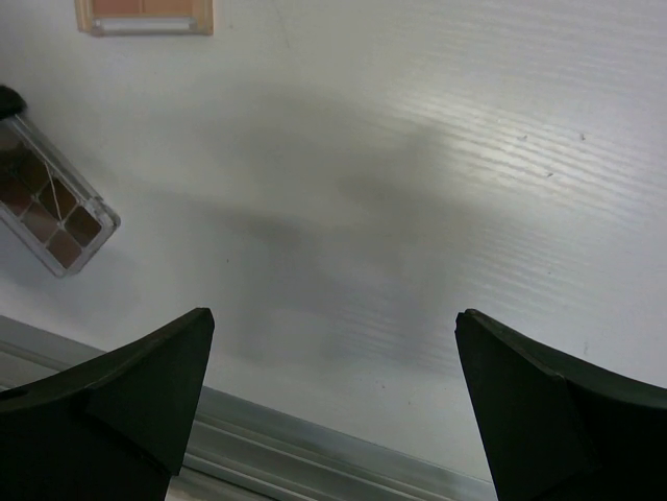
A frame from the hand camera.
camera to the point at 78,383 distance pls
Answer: Roughly 7.9 cm.
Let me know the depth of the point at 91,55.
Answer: Roughly 21.2 cm.
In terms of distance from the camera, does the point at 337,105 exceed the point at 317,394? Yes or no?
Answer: No.
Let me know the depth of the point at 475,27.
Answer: Roughly 17.7 cm.
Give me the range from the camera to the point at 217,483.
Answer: Roughly 26.6 cm.
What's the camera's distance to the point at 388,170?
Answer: Roughly 19.9 cm.
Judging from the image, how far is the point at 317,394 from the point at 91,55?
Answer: Roughly 21.9 cm.
